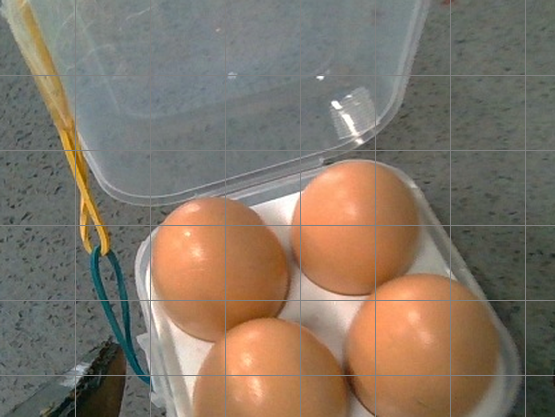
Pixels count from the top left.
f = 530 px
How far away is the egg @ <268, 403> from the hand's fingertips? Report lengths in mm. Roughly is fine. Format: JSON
{"estimate_mm": 34}
